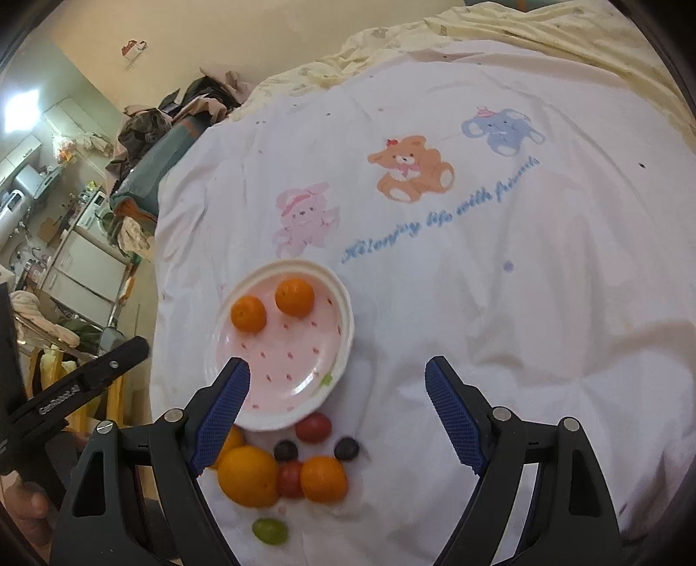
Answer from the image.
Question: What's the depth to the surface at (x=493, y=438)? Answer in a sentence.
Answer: The surface at (x=493, y=438) has a depth from the camera of 6.3 centimetres.

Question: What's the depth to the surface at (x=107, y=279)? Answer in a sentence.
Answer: The surface at (x=107, y=279) has a depth from the camera of 189.0 centimetres.

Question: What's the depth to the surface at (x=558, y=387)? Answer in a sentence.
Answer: The surface at (x=558, y=387) has a depth from the camera of 14.7 centimetres.

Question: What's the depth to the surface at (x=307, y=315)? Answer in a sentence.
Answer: The surface at (x=307, y=315) has a depth from the camera of 30.2 centimetres.

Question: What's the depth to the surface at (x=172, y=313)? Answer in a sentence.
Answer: The surface at (x=172, y=313) has a depth from the camera of 37.0 centimetres.

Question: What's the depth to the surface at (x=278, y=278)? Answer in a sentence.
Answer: The surface at (x=278, y=278) has a depth from the camera of 32.8 centimetres.

